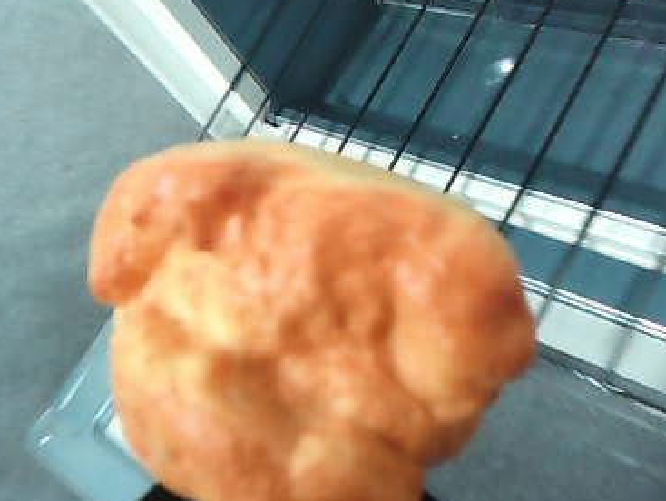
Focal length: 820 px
[request] From where this photo was taken, how far away is pixel (291, 117)? Tell me briefly.
[reply] Around 35.4 cm.
[request] What's the distance from my viewpoint to pixel (93, 71)? Tell me briefly.
[reply] I'd say 51.4 cm.
[request] Is distance camera to pixel (160, 39) smaller than 13 cm?
[reply] no
[request] Of pixel (547, 471) and pixel (186, 480), which lies nearer to the camera? Tell me briefly.
[reply] That's pixel (186, 480).
[request] What's the depth of pixel (124, 324) in this frame? Tell me briefly.
[reply] Looks like 8.7 cm.
[request] 100 cm — is pixel (107, 169) closer than that to the camera?
[reply] yes
[request] How far is pixel (124, 324) located from pixel (291, 117)? Tell me briefly.
[reply] 27.5 cm or so.
